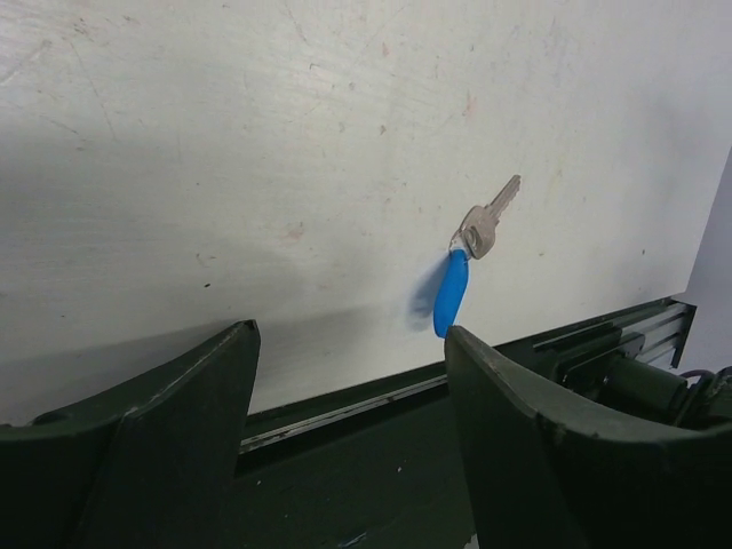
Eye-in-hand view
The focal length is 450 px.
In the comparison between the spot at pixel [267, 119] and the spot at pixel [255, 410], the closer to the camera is the spot at pixel [267, 119].
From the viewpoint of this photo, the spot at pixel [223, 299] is 14.3 centimetres away.
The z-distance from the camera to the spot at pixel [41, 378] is 11.5 centimetres.
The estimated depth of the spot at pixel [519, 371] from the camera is 10.1 centimetres.
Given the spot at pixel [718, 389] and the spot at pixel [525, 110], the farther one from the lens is the spot at pixel [718, 389].
